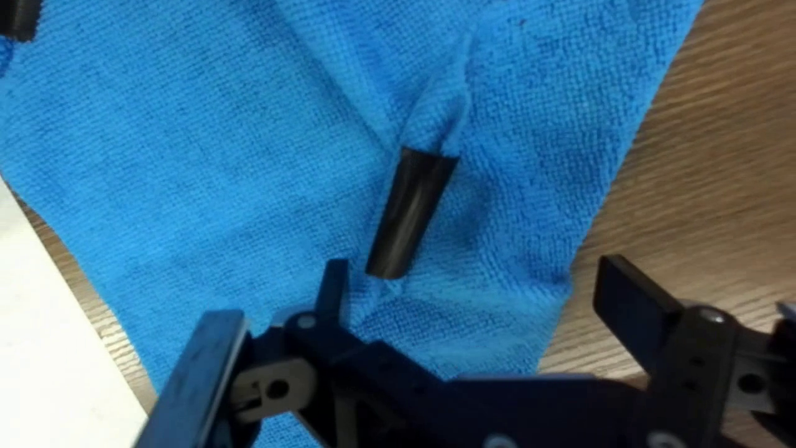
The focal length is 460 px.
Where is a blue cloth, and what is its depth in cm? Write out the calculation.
Location: (217, 155)
Endpoints: (18, 195), (604, 195)
Span in the image = 604 − 18 = 586 px
Actual span ≈ 21.1 cm
Distance from the camera = focal length × actual span ÷ span in the image = 460 × 21.1 ÷ 586 = 16.6 cm
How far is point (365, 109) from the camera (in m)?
0.148
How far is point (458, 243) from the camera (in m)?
0.159
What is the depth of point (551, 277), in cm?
15.9
